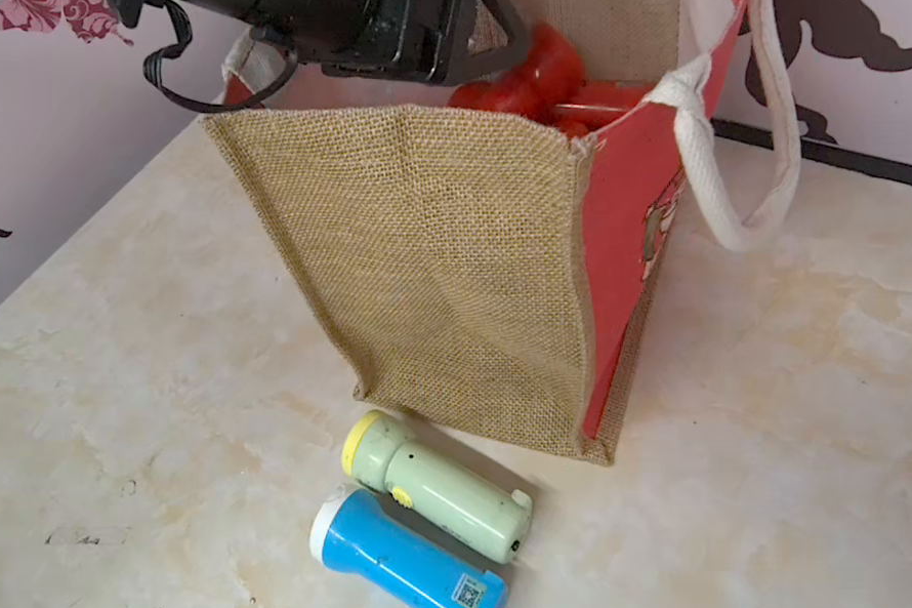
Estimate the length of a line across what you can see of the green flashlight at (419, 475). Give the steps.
Real size ~ 12.2 cm
Endpoints: (350, 434), (523, 536)
Size in pixels = sqrt((523 - 350)**2 + (536 - 434)**2) = 201 px
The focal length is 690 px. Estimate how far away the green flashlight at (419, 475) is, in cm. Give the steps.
Distance from the camera = focal length * real size / size in pixels = 690 * 12.2 / 201 = 41.9 cm
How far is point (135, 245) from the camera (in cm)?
68.4
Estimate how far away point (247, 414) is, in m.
0.53
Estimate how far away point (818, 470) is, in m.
0.40
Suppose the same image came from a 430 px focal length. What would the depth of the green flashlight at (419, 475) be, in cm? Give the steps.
Distance from the camera = focal length * real size / size in pixels = 430 * 12.2 / 201 = 26.1 cm
